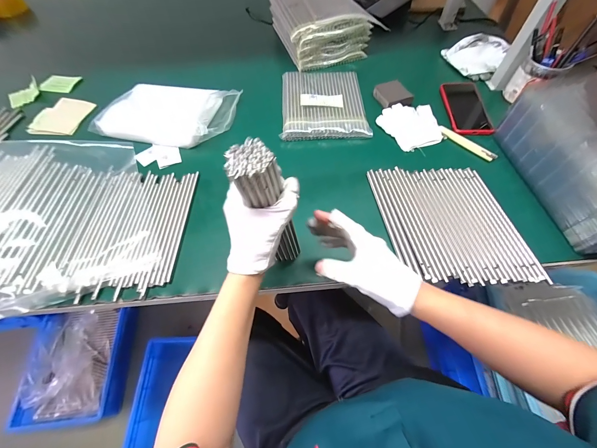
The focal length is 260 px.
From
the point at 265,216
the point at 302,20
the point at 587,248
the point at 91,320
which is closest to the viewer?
the point at 265,216

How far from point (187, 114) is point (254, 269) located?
1.521 feet

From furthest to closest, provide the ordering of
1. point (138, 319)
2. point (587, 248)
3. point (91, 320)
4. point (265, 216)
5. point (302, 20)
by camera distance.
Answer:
point (138, 319) → point (91, 320) → point (302, 20) → point (587, 248) → point (265, 216)

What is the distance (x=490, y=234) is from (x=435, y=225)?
84mm

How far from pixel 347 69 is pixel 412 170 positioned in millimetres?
374

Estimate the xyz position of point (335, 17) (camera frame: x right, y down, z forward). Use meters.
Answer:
(0.085, -0.471, 0.599)

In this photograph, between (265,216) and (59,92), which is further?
(59,92)

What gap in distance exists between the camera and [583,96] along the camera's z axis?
427 millimetres

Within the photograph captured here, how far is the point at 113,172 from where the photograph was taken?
0.51 metres

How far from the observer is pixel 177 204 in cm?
48.1

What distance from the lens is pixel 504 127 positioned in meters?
0.51

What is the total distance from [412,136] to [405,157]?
5.8 centimetres

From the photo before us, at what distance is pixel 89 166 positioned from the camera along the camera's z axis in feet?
1.61

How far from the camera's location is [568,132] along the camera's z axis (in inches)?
15.55

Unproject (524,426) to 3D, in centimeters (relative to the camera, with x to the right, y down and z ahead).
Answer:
(17.2, 15.4, 19.9)

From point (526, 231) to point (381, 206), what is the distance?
27.1 centimetres

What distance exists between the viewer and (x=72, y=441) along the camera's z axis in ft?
3.38

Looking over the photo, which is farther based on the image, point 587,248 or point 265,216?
point 587,248

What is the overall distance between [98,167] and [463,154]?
2.331 feet

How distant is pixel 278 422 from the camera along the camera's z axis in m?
0.46

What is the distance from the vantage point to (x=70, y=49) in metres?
0.91

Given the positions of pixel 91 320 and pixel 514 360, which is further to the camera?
pixel 91 320

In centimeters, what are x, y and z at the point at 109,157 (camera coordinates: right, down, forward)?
(-37.1, -13.1, 51.4)
